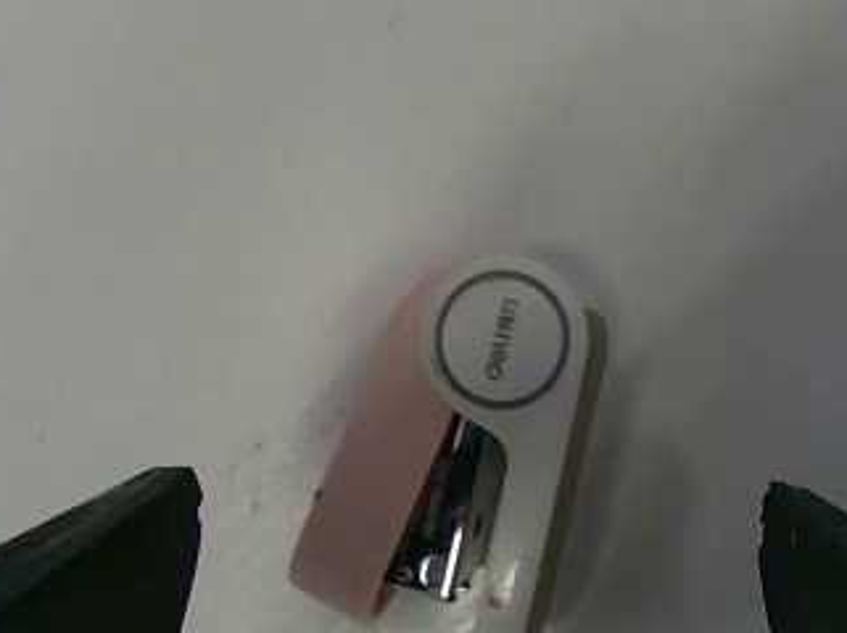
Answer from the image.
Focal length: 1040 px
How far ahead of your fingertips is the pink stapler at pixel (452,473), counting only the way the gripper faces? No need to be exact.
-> 11 mm
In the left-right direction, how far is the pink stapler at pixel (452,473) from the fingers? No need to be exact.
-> 4 mm left
